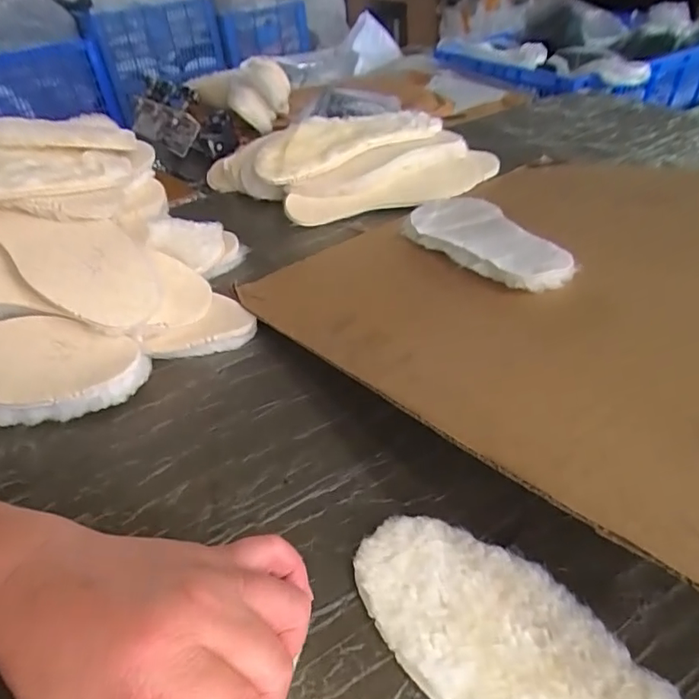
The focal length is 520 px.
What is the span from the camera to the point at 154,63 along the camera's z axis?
236.3 centimetres

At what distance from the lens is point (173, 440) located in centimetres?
43.6

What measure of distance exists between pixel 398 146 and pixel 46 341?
529 millimetres

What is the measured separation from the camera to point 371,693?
288 millimetres

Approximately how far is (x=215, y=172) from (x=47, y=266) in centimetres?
37.0

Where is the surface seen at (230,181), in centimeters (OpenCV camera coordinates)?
(-17.8, -25.1, 78.6)

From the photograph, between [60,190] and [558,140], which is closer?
[60,190]

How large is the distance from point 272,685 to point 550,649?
161mm

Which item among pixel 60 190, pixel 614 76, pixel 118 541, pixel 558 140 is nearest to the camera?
pixel 118 541

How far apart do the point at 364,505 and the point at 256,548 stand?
13.7 centimetres

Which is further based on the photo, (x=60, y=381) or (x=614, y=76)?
(x=614, y=76)

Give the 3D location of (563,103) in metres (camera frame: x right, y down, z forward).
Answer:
(0.421, -0.484, 1.030)

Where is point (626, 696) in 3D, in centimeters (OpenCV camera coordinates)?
(14.1, 17.6, 26.7)

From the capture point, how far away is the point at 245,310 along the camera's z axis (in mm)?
555

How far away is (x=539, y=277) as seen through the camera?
44.0 cm

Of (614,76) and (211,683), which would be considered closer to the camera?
(211,683)

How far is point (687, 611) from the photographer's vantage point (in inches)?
12.20

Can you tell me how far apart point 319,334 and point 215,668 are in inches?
12.02

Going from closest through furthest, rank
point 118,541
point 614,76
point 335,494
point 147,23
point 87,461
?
point 118,541, point 335,494, point 87,461, point 614,76, point 147,23

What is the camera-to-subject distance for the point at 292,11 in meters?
2.476

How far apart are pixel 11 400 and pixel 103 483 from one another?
10.6 centimetres

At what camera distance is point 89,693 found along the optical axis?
187 mm

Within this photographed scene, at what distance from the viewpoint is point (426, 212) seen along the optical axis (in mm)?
637
